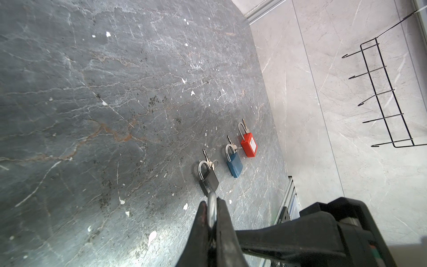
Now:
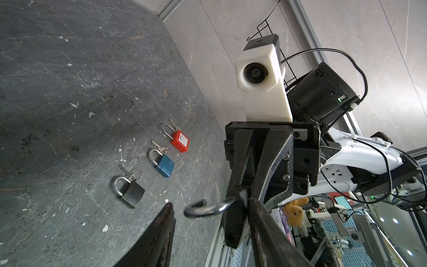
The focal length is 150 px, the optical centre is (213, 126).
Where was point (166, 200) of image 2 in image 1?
[230, 201]
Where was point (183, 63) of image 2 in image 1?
[259, 68]
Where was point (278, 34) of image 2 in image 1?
[388, 57]
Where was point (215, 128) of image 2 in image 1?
[275, 142]
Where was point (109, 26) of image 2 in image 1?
[214, 19]
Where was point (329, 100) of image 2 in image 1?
moved
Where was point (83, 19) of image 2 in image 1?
[199, 8]
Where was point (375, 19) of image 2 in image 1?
out of view
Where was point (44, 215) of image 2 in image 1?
[151, 172]
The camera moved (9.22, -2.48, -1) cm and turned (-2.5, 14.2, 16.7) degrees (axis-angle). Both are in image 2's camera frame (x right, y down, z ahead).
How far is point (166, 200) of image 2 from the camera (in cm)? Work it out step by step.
Match in image 1: (230, 201)
Lens distortion: small, but non-square pixels can throw off triangulation
Estimated depth ≈ 30.5 cm
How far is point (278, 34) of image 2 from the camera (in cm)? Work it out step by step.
Match in image 1: (388, 57)
Lens distortion: small, but non-square pixels can throw off triangulation
Estimated depth ≈ 60.4 cm
